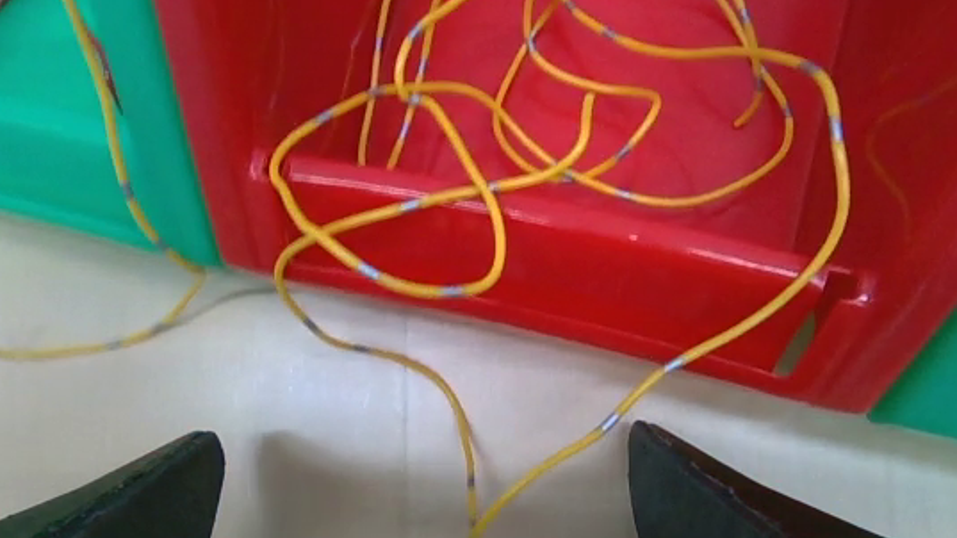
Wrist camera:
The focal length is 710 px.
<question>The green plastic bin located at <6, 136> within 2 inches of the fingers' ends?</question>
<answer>No.</answer>
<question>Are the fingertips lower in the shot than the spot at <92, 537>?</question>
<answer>No.</answer>
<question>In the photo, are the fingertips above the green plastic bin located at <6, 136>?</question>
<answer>No.</answer>
